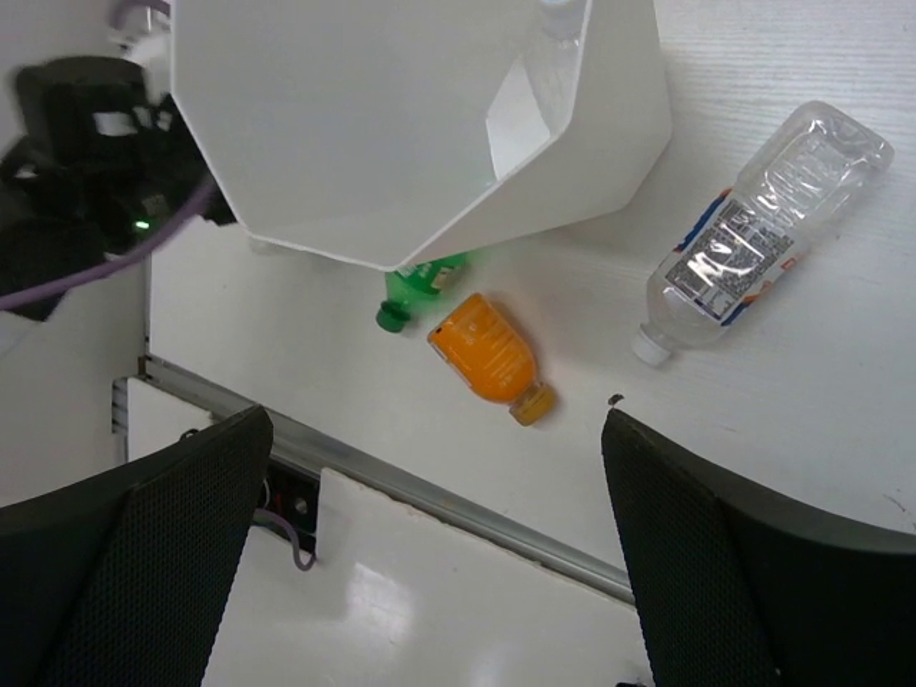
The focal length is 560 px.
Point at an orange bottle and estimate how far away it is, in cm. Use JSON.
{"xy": [475, 339], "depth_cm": 46.5}
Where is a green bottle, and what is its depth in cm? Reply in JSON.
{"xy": [415, 285], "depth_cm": 49.9}
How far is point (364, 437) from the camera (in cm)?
63.0
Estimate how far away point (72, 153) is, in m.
0.334
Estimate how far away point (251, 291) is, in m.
0.685
